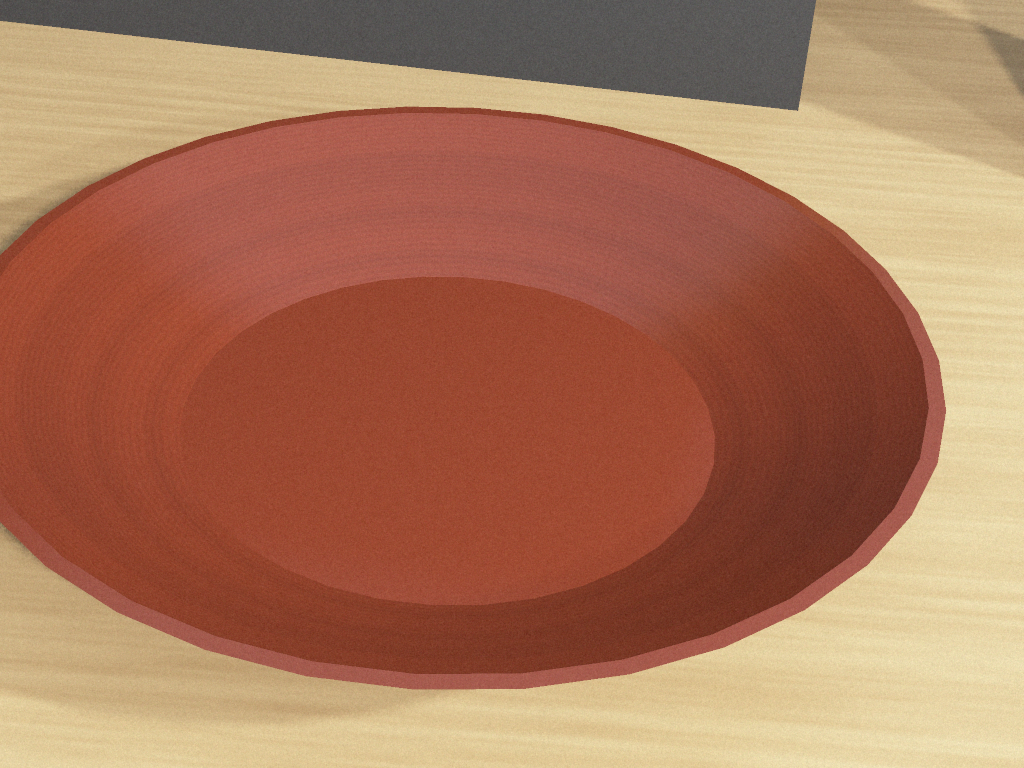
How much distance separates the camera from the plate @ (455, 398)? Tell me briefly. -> 32.9 cm, roughly.
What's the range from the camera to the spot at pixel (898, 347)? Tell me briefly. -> 31.8 cm from the camera.
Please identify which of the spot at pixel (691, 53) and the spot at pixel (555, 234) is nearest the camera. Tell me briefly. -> The spot at pixel (555, 234) is in front.
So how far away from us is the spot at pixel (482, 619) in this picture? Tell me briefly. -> Its depth is about 27.7 cm.
